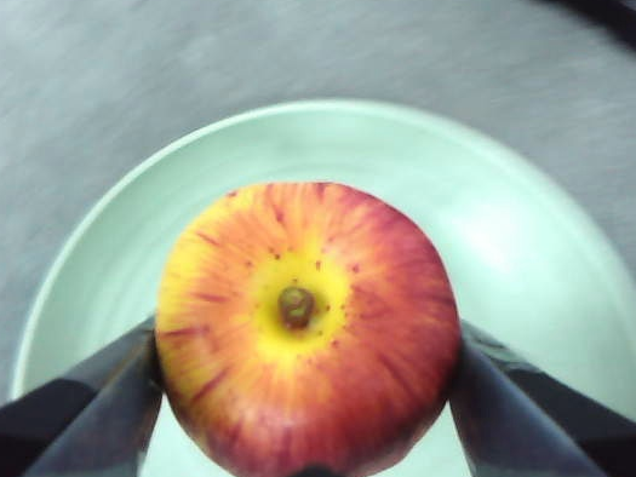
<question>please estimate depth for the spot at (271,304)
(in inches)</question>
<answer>~4.1 in</answer>
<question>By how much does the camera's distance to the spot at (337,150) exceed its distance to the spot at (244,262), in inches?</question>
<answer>~4.6 in</answer>
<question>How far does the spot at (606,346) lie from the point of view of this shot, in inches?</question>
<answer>~7.6 in</answer>
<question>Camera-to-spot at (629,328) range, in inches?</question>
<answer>~7.7 in</answer>
